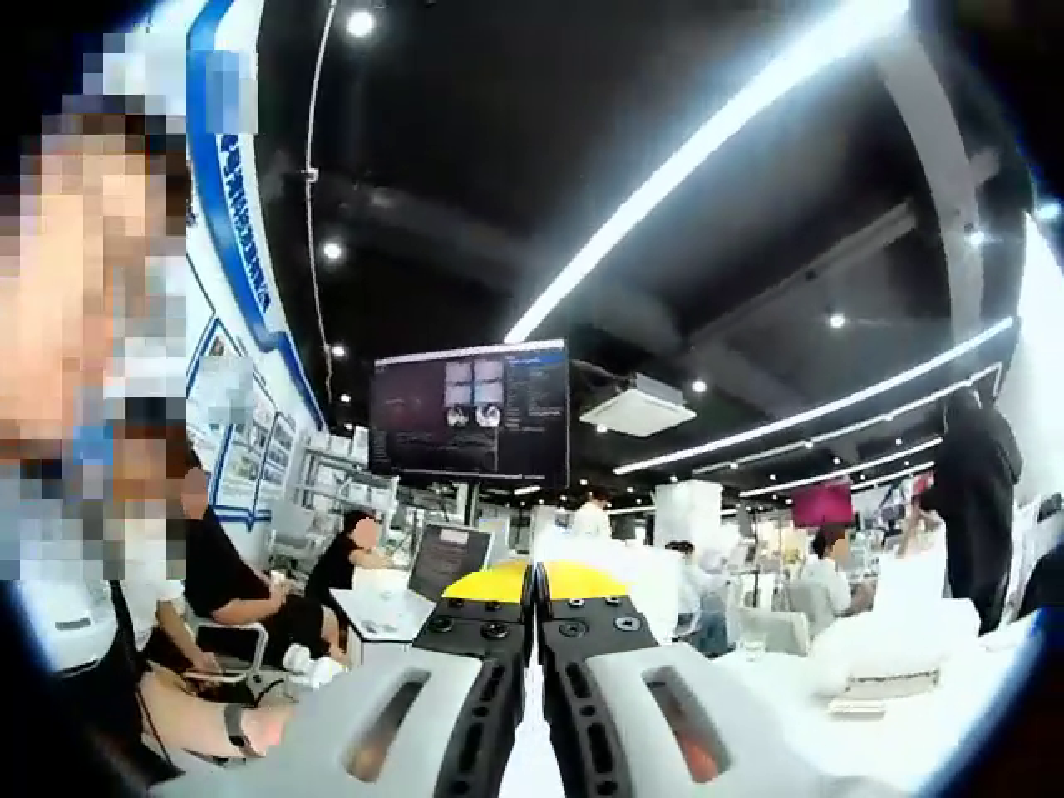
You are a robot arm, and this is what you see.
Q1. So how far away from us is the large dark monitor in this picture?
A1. approximately 0.883 m

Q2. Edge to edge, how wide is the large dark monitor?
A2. approximately 0.326 m

